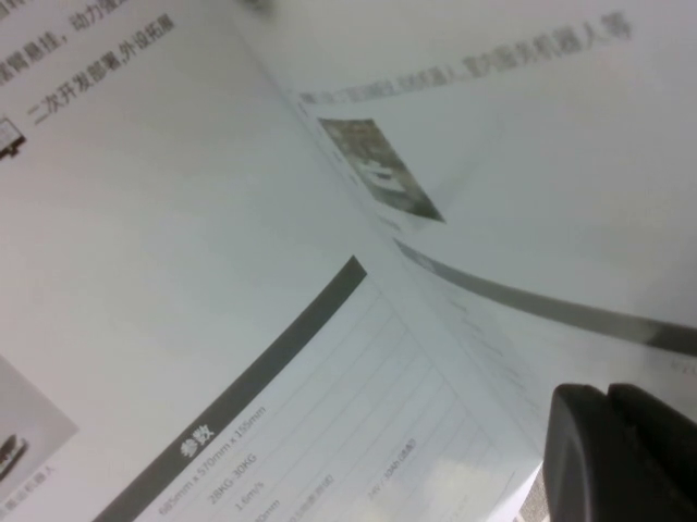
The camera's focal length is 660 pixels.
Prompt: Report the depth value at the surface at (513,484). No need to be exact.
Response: Approximately 0.23 meters.

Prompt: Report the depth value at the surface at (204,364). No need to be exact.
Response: Approximately 0.17 meters.

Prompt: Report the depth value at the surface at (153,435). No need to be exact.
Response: Approximately 0.17 meters.

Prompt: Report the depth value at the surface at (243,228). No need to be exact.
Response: Approximately 0.18 meters.

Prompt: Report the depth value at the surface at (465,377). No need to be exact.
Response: Approximately 0.22 meters.

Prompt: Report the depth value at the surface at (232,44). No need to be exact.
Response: Approximately 0.17 meters.

